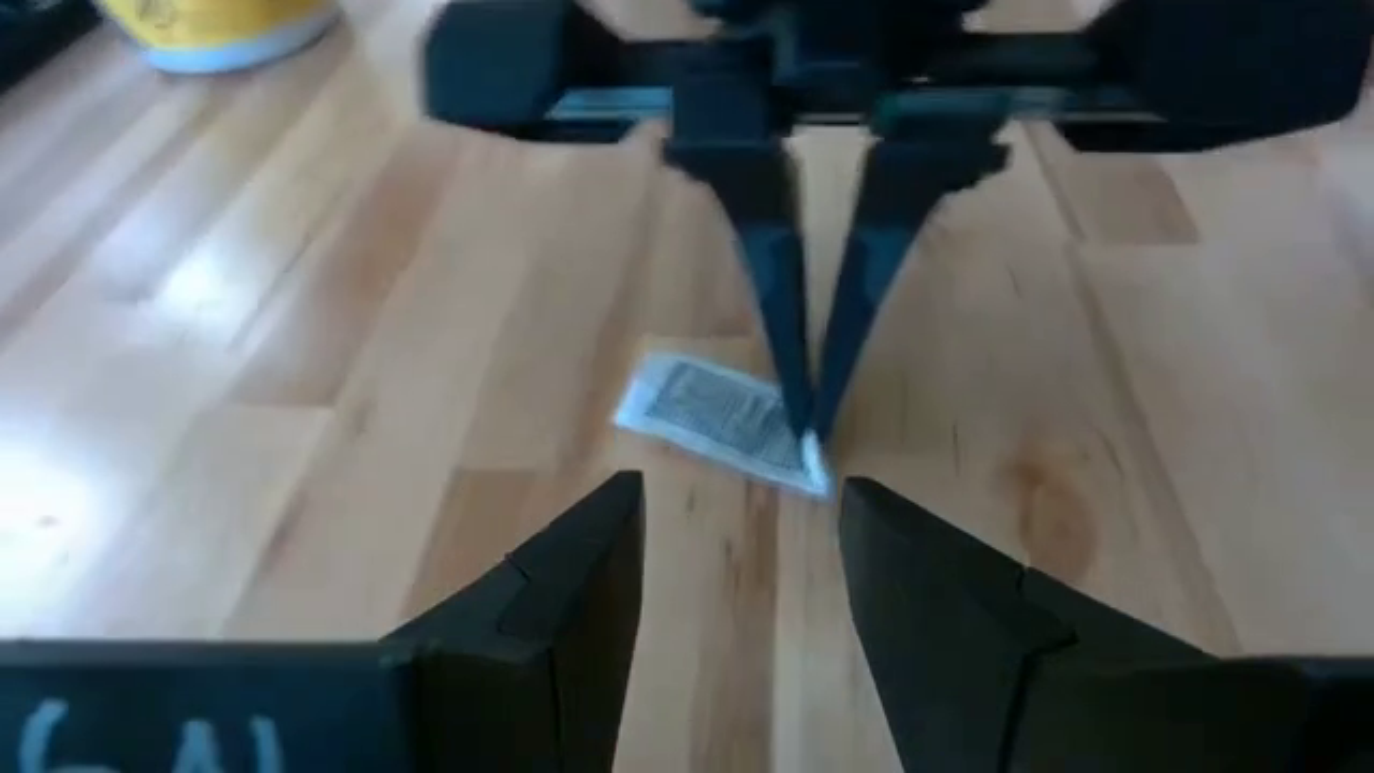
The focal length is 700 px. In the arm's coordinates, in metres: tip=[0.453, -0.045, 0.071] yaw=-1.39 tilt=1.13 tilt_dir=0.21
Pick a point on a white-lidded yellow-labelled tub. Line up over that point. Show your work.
White-lidded yellow-labelled tub: pixel (202, 35)
Where the gripper would land: (759, 664)
Offset right in the picture ≈ -0.249 m
Offset up in the picture ≈ 0.299 m
Picture right, in the arm's axes = (cos(yaw), sin(yaw)) = (cos(-1.39), sin(-1.39)) = (0.180, -0.984)
Picture up, in the arm's axes = (-sin(yaw), cos(yaw)) = (0.984, 0.180)
Move = offset right * picture right + offset up * picture up = -0.249 * (0.180, -0.984) + 0.299 * (0.984, 0.180) = (0.249, 0.299) m
New position = tip + move = (0.453, -0.045) + (0.249, 0.299) = (0.702, 0.254) m
Length of the move = sqrt(0.249^2 + 0.299^2) = 0.389 m
Lined up already (within 0.02 m)? 0.389 >= 0.02, so no
